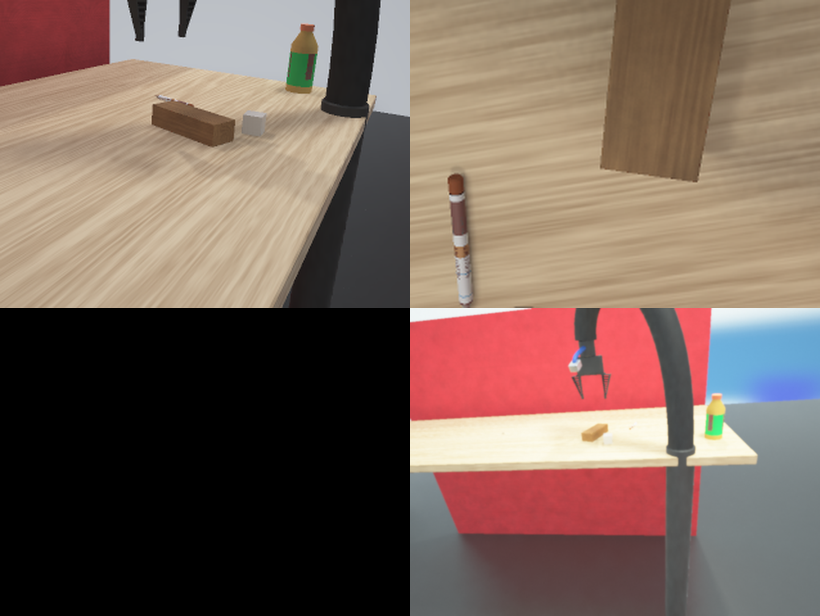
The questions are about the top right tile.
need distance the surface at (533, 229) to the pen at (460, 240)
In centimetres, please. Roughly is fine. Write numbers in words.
Four centimetres.
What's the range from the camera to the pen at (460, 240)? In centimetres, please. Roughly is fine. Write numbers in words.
Thirty-two centimetres.
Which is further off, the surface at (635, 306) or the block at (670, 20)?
The surface at (635, 306).
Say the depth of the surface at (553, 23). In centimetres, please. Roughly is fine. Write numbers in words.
Twenty-six centimetres.
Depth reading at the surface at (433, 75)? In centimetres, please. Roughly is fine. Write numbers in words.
Twenty-eight centimetres.
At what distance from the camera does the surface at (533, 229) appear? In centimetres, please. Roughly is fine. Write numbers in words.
Thirty-two centimetres.
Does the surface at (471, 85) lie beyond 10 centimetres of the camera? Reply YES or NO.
YES.
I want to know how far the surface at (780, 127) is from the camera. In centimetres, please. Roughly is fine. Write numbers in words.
Twenty-seven centimetres.
